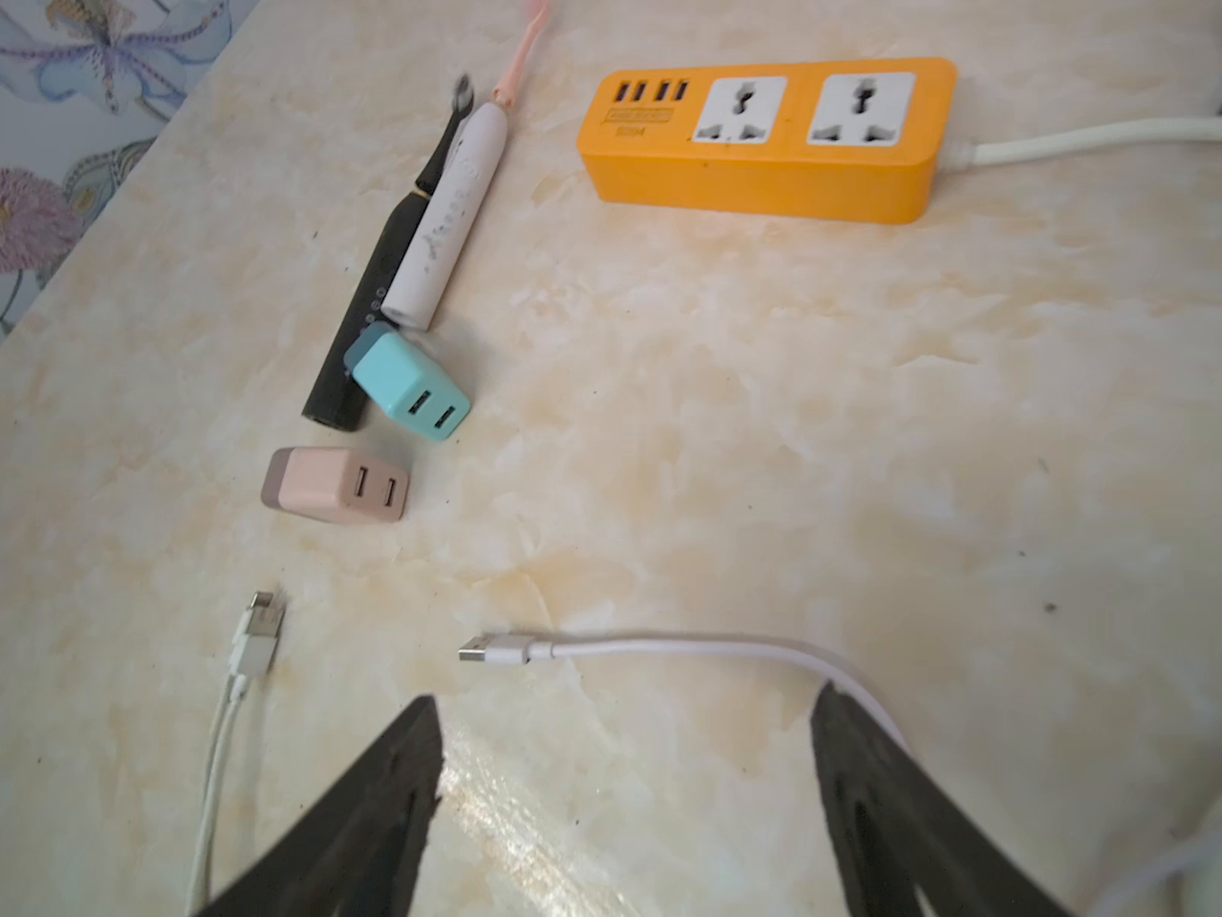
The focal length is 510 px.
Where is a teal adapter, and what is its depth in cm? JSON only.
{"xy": [408, 385], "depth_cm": 22.4}
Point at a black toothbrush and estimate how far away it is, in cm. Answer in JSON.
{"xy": [379, 268], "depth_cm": 28.5}
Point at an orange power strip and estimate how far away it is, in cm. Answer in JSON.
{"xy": [764, 139], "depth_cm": 21.4}
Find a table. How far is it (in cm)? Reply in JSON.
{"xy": [945, 478], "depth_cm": 18.0}
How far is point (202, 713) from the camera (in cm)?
25.4
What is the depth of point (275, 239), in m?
0.363
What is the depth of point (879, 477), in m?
0.187
